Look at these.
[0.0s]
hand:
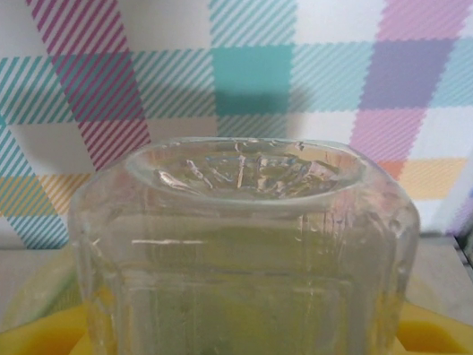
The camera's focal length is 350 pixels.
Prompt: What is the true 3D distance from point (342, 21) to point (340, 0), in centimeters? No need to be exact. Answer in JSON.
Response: {"answer_cm": 2}

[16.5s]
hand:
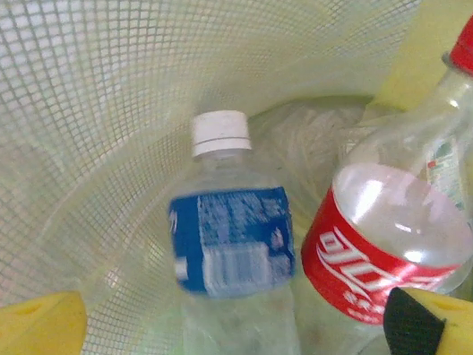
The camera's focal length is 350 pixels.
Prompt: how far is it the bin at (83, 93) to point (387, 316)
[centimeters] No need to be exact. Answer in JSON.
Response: {"answer_cm": 11}

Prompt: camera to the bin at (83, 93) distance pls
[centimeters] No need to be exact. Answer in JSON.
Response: {"answer_cm": 11}

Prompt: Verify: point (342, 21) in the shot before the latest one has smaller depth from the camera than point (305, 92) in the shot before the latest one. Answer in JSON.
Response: {"answer": true}

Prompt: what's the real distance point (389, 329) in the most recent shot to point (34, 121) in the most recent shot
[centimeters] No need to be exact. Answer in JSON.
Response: {"answer_cm": 11}

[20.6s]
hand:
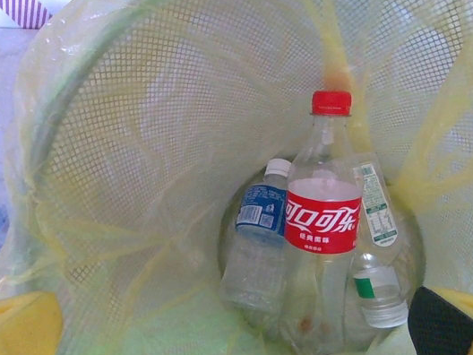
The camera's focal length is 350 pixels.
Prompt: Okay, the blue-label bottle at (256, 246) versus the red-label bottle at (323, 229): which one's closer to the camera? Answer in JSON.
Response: {"answer": "red-label bottle"}

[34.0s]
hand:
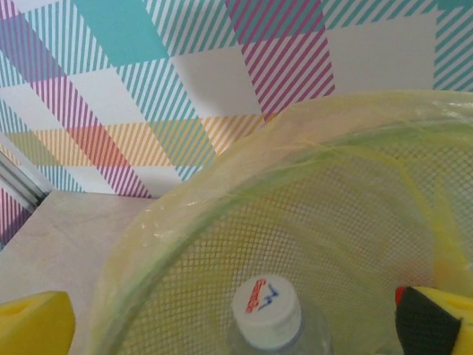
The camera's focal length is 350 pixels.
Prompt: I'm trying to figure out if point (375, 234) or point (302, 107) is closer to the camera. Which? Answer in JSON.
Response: {"answer": "point (302, 107)"}

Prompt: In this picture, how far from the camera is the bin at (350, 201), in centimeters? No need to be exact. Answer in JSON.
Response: {"answer_cm": 19}

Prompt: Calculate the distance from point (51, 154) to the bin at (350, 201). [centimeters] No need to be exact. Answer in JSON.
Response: {"answer_cm": 62}

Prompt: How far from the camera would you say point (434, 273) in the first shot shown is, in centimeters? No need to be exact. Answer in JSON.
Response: {"answer_cm": 56}

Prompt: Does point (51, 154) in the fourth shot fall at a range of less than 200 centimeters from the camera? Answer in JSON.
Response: {"answer": true}

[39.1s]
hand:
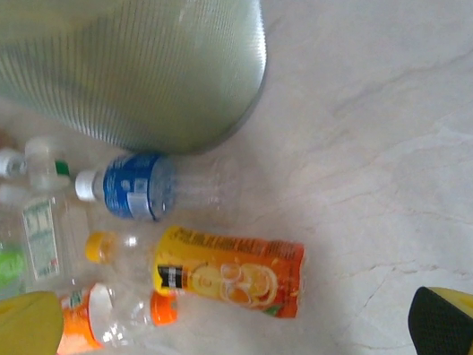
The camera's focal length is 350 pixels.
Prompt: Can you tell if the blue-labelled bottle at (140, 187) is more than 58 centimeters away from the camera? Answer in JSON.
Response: {"answer": false}

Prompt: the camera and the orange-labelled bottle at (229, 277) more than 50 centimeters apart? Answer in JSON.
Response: {"answer": false}

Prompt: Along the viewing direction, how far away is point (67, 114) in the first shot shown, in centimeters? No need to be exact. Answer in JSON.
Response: {"answer_cm": 42}

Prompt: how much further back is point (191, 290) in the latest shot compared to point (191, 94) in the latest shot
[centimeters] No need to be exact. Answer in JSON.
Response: {"answer_cm": 4}

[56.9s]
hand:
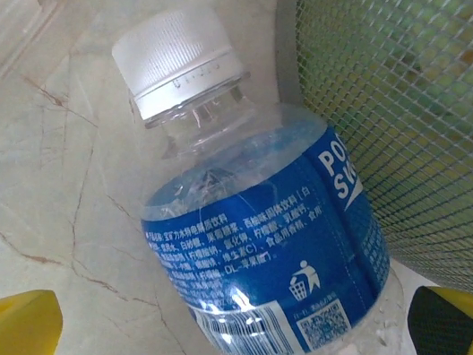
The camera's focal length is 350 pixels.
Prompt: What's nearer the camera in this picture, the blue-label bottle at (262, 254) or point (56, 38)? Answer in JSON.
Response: {"answer": "blue-label bottle at (262, 254)"}

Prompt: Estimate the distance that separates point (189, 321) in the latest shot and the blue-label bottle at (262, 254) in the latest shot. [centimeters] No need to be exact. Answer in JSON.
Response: {"answer_cm": 8}

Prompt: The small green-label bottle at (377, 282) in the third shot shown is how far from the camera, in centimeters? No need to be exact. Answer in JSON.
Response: {"answer_cm": 33}

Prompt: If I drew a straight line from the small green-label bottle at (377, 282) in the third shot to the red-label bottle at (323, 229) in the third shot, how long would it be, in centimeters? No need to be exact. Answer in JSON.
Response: {"answer_cm": 10}

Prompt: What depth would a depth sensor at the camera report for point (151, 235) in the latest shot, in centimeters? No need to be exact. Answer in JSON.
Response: {"answer_cm": 9}

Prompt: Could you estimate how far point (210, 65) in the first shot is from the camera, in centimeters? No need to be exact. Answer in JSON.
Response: {"answer_cm": 39}

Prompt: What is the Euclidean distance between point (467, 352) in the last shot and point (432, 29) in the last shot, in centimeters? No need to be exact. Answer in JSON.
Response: {"answer_cm": 7}

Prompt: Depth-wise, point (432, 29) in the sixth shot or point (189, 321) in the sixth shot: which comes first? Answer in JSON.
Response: {"answer": "point (432, 29) in the sixth shot"}

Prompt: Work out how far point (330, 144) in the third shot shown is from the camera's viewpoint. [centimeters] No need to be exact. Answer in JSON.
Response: {"answer_cm": 29}

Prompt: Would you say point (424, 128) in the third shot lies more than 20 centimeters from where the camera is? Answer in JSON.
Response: {"answer": true}

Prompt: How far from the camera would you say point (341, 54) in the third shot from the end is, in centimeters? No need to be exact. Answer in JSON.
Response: {"answer_cm": 33}

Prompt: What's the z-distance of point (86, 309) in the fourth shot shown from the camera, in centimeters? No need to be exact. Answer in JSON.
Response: {"answer_cm": 51}

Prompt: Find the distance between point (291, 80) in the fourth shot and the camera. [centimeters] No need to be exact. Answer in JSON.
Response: {"answer_cm": 37}

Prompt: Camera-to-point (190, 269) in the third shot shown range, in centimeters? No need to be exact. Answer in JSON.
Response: {"answer_cm": 31}

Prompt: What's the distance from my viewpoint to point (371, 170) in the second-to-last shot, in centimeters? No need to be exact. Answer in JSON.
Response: {"answer_cm": 34}

